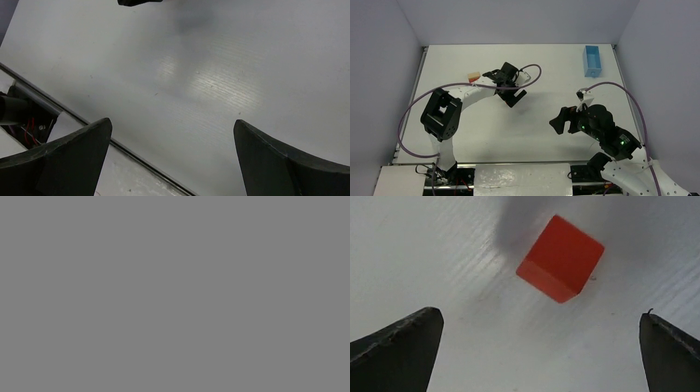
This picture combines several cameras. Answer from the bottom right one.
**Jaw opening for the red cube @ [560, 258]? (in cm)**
3.0

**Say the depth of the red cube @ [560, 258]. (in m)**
0.172

